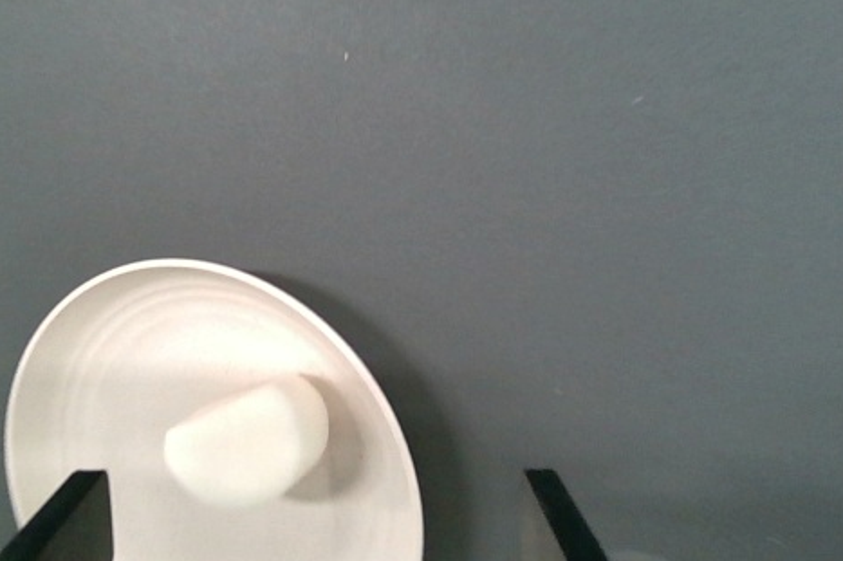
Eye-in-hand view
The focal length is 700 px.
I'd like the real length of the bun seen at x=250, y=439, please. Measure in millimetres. Maybe 65 mm.
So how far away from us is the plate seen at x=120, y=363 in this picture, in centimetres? Maybe 31.3 cm.
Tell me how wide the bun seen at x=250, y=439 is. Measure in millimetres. Something like 43 mm.
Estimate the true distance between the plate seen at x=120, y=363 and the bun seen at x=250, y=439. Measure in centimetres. My estimate is 7.9 cm.
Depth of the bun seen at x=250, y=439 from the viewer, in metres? Somewhere near 0.273 m.
